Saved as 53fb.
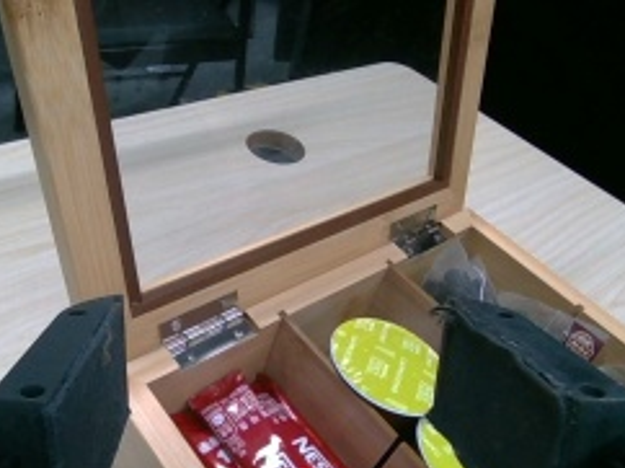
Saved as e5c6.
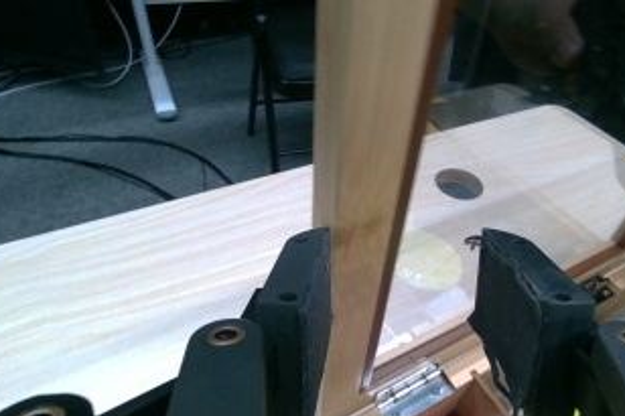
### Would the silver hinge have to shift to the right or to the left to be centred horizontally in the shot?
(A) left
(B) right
A

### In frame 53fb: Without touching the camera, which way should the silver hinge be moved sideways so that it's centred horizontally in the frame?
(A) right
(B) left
A

